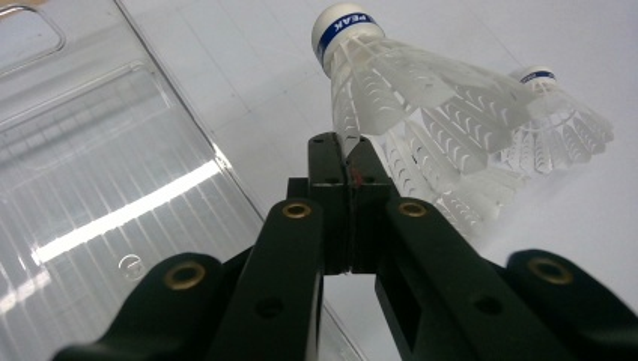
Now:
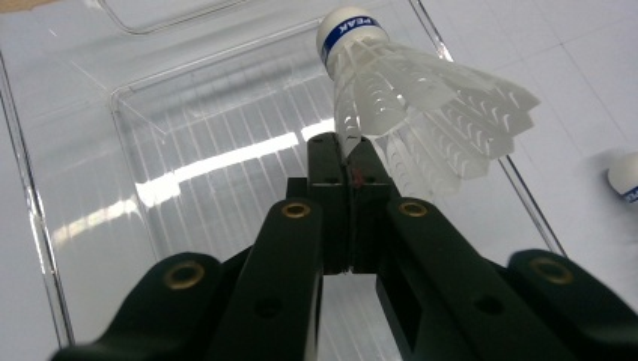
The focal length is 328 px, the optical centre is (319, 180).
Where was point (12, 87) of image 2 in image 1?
out of view
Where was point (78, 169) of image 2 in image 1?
out of view
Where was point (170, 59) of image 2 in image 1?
out of view
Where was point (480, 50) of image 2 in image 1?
[282, 70]
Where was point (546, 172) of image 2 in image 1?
hidden
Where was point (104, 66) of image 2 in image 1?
out of view
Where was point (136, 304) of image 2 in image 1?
on the gripper
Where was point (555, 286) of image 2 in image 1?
on the gripper
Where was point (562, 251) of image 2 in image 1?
hidden
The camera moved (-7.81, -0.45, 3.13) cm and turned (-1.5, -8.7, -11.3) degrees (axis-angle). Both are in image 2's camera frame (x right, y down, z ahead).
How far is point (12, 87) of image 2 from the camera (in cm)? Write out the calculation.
Same point in image 1: out of view, so can't triangulate
Estimated depth ~ 19.6 cm
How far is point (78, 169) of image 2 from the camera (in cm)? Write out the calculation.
Same point in image 1: out of view, so can't triangulate
Estimated depth ~ 18.5 cm
